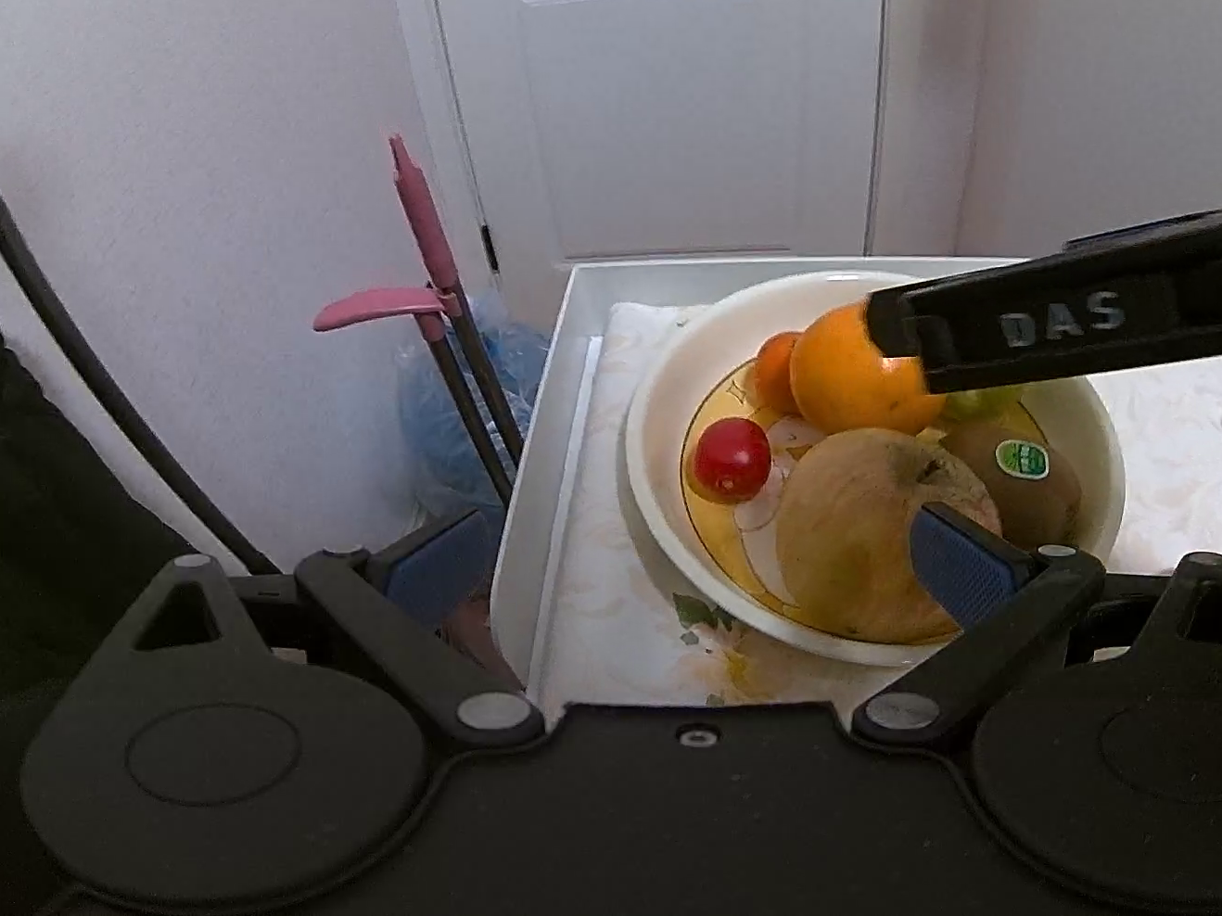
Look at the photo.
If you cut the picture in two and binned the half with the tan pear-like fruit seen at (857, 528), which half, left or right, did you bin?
right

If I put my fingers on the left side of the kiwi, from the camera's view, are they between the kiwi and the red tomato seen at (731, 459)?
yes

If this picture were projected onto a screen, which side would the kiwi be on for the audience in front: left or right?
right

